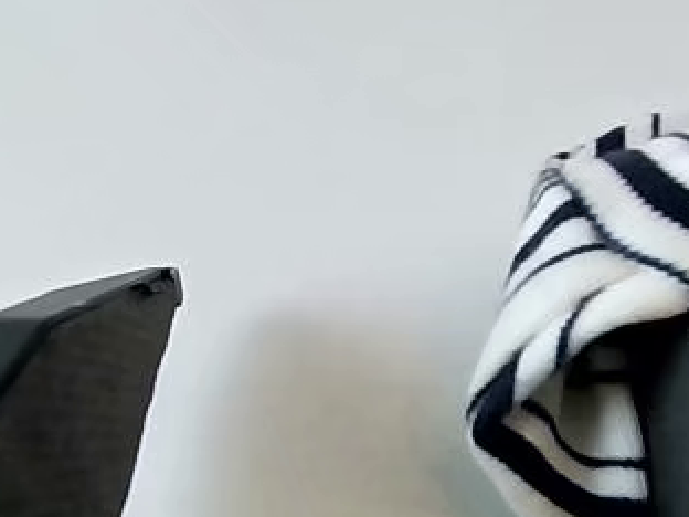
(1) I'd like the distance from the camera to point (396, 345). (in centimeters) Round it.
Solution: 10
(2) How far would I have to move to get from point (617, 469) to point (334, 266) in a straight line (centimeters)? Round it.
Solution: 6
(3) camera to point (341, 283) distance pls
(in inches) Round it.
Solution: 4
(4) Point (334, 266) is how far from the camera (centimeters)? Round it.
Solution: 11
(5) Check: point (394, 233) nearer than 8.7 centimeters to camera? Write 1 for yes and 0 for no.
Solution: 0
